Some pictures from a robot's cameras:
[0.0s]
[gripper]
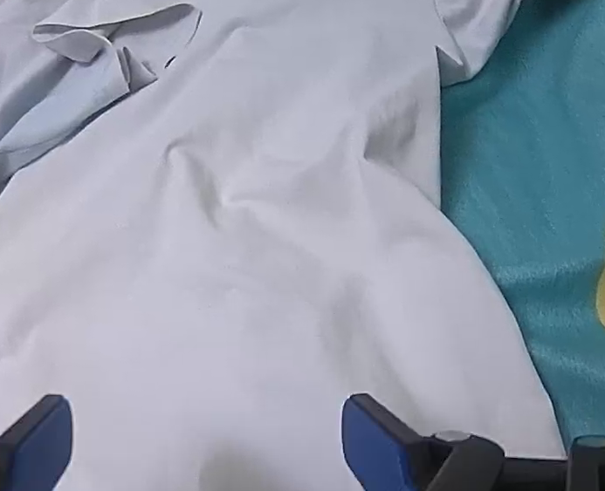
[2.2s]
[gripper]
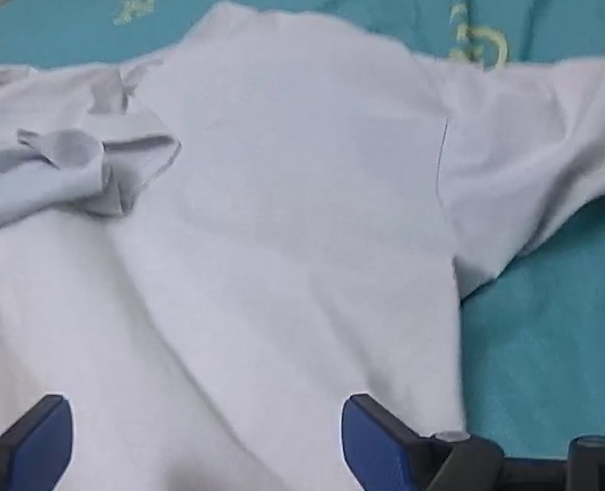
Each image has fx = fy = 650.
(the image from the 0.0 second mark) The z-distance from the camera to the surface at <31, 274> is 27.9 cm.
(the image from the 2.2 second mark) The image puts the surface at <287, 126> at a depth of 32.8 cm.
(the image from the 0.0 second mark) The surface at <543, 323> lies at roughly 22.1 cm from the camera.
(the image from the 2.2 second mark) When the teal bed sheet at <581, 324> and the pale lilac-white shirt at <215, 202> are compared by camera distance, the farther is the pale lilac-white shirt.
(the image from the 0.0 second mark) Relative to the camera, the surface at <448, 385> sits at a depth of 20.3 cm.
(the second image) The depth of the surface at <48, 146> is 33.9 cm.
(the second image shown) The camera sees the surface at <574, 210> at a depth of 27.1 cm.
